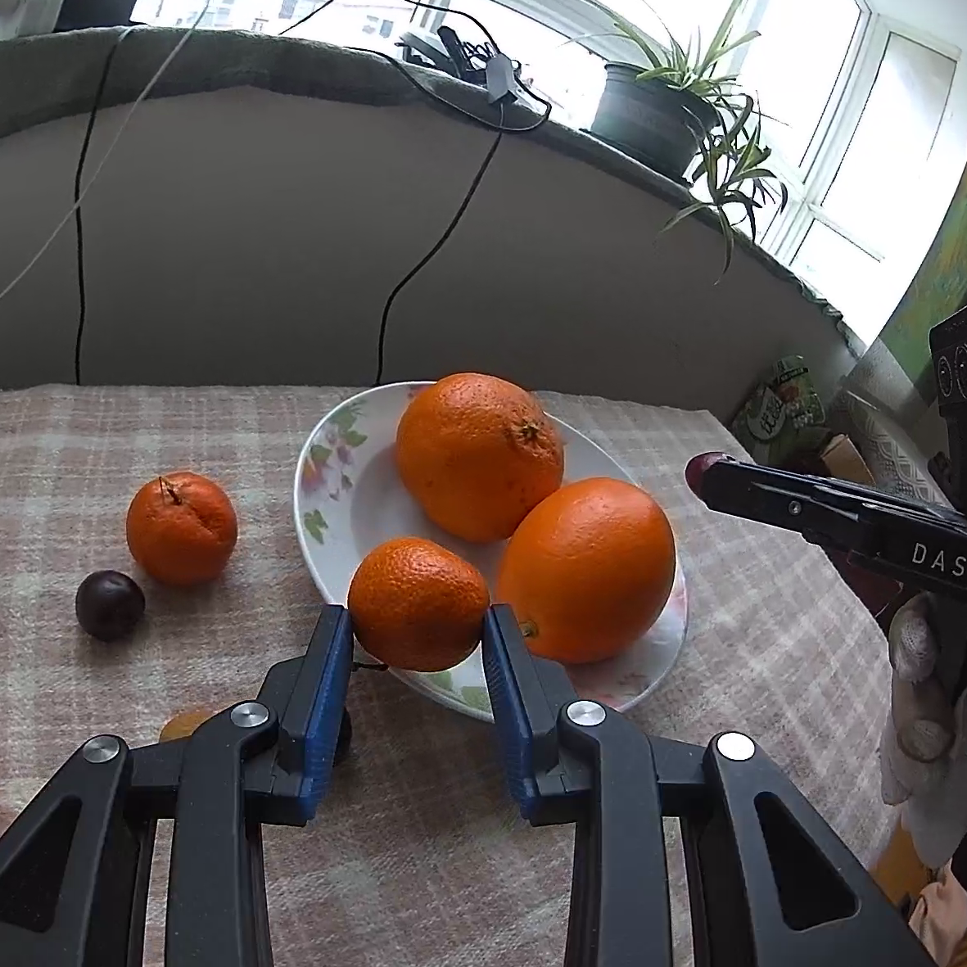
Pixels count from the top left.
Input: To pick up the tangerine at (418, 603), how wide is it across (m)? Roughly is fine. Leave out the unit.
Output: 0.03
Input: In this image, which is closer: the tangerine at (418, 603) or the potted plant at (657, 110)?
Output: tangerine
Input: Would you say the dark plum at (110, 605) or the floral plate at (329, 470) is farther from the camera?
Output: floral plate
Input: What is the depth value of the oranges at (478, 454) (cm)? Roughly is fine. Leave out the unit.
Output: 19
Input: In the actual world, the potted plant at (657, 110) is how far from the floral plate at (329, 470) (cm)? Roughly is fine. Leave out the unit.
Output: 53
